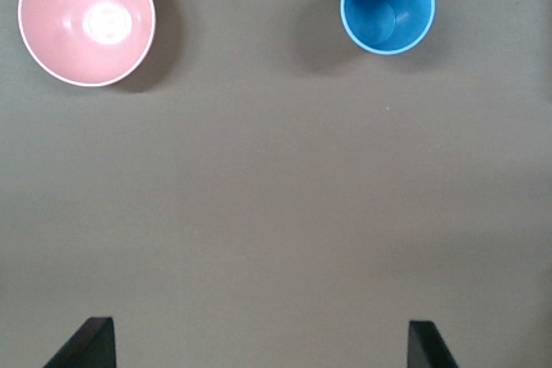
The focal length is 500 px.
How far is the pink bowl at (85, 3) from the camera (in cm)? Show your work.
Actual size ≈ 13.2 cm
Opposite edges: (18, 16), (155, 16)
Size in pixels = 155 - 18 = 137 px
Depth = focal length × actual size / size in pixels = 500 × 13.2 / 137 = 48.2 cm
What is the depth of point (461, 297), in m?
0.580
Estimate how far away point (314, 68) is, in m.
0.545
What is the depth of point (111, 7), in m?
0.529
